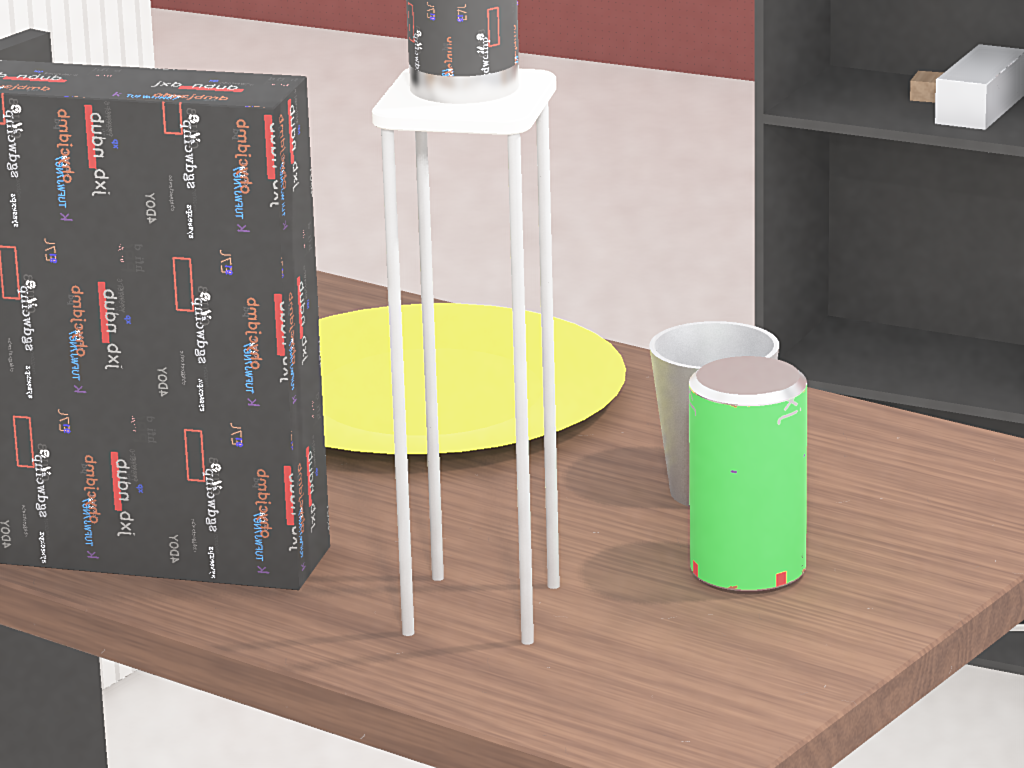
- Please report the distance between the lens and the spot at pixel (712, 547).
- 2.00 m
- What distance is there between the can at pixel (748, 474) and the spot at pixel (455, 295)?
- 2.57 m
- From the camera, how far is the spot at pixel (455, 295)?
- 4.53 m
